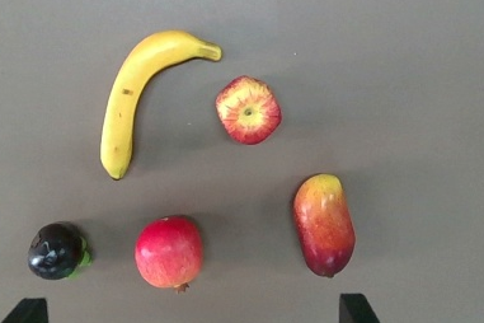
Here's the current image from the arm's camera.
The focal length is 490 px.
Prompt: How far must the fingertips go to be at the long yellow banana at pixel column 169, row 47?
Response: 39.2 cm

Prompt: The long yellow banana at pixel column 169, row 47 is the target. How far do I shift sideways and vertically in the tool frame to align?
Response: left by 5.4 cm and up by 10.7 cm

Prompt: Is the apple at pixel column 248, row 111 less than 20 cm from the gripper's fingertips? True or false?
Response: false

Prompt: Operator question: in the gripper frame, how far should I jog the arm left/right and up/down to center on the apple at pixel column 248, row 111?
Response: right by 3.0 cm and up by 4.1 cm

